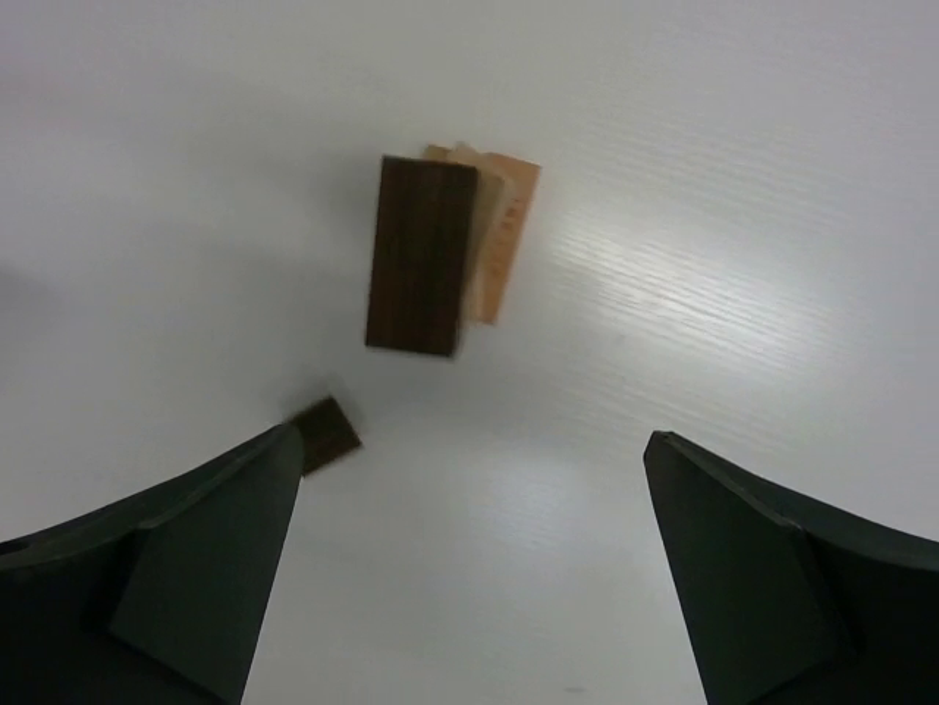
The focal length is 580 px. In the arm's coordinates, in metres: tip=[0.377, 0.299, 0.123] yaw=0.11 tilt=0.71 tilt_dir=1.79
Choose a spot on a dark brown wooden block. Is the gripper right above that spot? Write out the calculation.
Dark brown wooden block: pixel (429, 197)
Where the gripper would land: (498, 361)
Error right in the picture ≈ -0.015 m
Error up in the picture ≈ 0.066 m
Picture right, in the arm's axes = (cos(yaw), sin(yaw)) = (cos(0.11), sin(0.11)) = (0.994, 0.110)
Picture up, in the arm's axes = (-sin(yaw), cos(yaw)) = (-0.110, 0.994)
Move = error right × picture right + error up × picture up = -0.015 × (0.994, 0.110) + 0.066 × (-0.110, 0.994) = (-0.022, 0.064) m
Target = tip + move = (0.377, 0.299) + (-0.022, 0.064) = (0.355, 0.363) m
Length of the move = √((-0.022)² + 0.064²) = 0.068 m
Lined up (within 0.02 m)? 0.068 ≥ 0.02, so no
